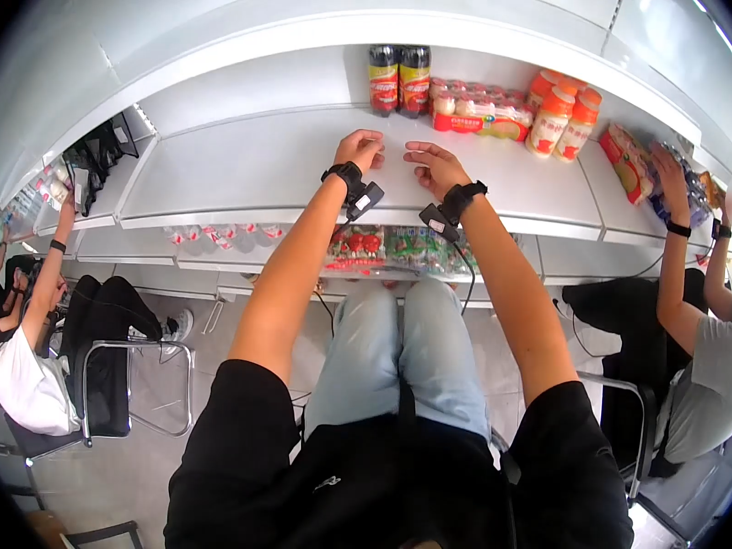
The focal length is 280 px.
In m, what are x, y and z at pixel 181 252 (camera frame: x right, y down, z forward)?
(-0.628, -0.071, 0.803)

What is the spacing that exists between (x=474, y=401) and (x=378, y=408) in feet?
0.677

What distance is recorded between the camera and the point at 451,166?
40.0 cm

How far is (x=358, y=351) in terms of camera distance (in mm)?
569

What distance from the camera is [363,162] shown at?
1.424 feet

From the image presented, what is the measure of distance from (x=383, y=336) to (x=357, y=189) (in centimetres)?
32.2

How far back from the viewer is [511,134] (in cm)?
49.9

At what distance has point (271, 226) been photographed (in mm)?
659

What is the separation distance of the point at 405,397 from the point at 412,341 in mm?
130

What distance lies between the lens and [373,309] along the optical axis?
2.067ft

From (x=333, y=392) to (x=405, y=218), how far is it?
35.9 cm

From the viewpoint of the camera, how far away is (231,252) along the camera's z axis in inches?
31.78

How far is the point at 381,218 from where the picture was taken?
47.0 centimetres

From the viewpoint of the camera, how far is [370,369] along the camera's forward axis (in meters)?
0.544

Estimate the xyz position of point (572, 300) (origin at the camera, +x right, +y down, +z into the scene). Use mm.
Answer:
(734, 98, 801)

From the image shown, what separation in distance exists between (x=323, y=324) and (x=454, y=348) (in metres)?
0.674

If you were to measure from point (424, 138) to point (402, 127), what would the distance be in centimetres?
5.9

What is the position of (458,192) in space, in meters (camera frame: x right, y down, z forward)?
(0.134, -0.118, 0.379)
